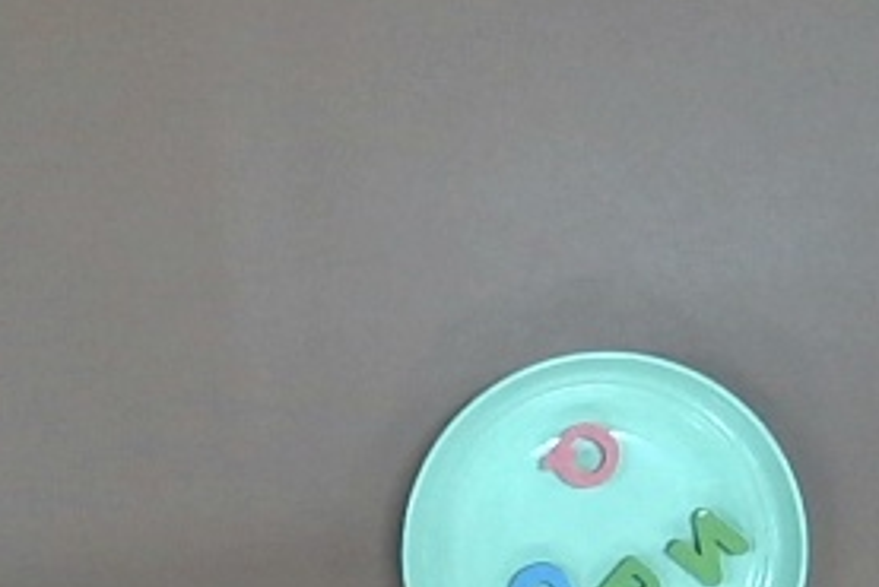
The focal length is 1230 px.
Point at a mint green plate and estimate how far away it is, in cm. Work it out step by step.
Position in the image: (604, 521)
Opposite edges: (404, 552), (807, 552)
Size in pixels = 807 - 404 = 403 px
Physical size ~ 19.7 cm
Depth = focal length * physical size / size in pixels = 1230 * 19.7 / 403 = 60.1 cm
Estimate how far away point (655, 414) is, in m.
0.613
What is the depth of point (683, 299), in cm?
61.1
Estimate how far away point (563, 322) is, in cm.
61.5
